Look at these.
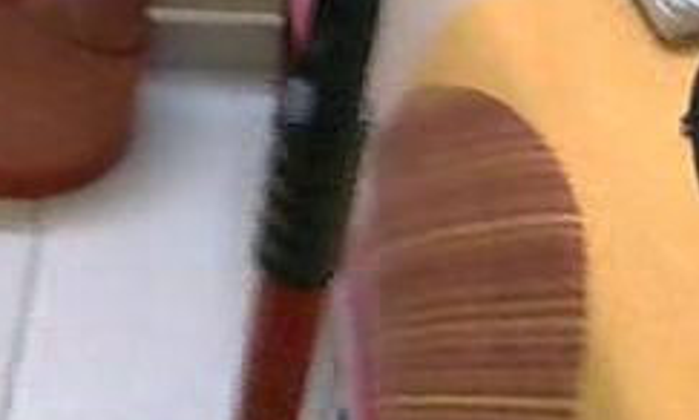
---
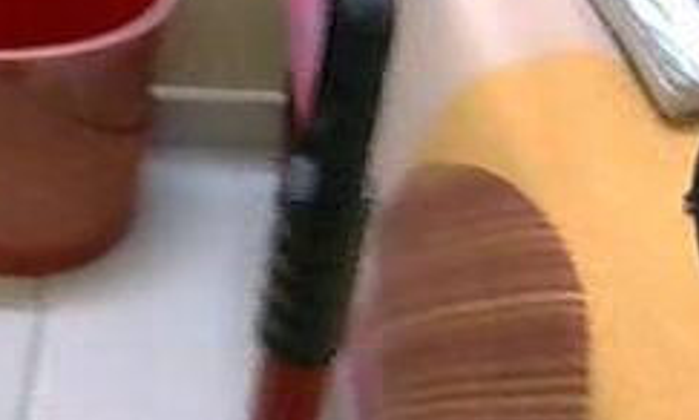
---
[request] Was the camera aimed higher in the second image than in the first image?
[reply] Yes
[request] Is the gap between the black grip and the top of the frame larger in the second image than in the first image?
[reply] Yes
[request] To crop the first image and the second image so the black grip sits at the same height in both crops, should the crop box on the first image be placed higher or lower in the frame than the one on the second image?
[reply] Higher
